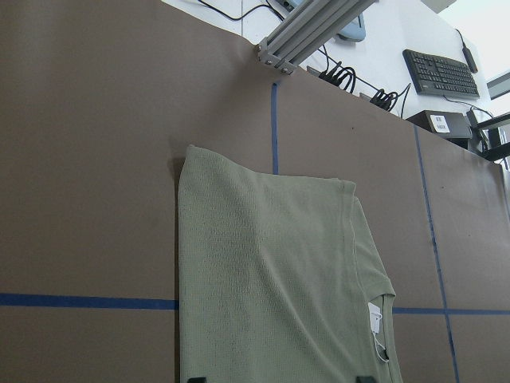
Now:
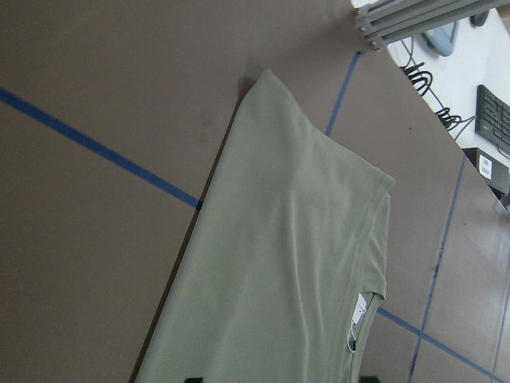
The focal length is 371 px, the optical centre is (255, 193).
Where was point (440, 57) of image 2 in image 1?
[357, 44]
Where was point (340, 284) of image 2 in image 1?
[346, 305]
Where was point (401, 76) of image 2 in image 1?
[323, 84]
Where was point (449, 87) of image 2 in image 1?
[377, 66]
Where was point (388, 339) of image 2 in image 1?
[416, 332]
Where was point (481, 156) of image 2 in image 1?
[432, 116]
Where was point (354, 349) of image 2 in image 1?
[387, 358]
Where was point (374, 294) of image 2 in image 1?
[383, 296]
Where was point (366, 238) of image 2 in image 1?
[353, 250]
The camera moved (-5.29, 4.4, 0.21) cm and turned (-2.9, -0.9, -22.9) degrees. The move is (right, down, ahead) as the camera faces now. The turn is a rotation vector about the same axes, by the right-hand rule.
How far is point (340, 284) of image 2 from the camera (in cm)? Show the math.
Match in image 1: (346, 305)
Lens distortion: small
With the camera's turn undone = (346, 305) rotated by (2.9, 0.9, 22.9) degrees = (304, 313)
Disparity in x = 304 - 340 = -36 px
Pixels from centre = 304 - 255 = 49 px
Depth = (focal length · move right - pixels from centre · move ahead) / disparity = (371 · (-5.29) - 49 · 0.21) / (-36) = (-1962.59 - 10.29) / (-36) = -1972.88 / (-36) = 54.8 cm
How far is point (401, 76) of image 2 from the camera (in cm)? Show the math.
Match in image 1: (323, 84)
Lens distortion: small
With the camera's turn undone = (323, 84) rotated by (2.9, 0.9, 22.9) degrees = (371, 100)
Disparity in x = 371 - 401 = -30 px
Pixels from centre = 371 - 255 = 116 px
Depth = (focal length · move right - pixels from centre · move ahead) / disparity = (371 · (-5.29) - 116 · 0.21) / (-30) = (-1962.59 - 24.36) / (-30) = -1986.95 / (-30) = 66.2 cm
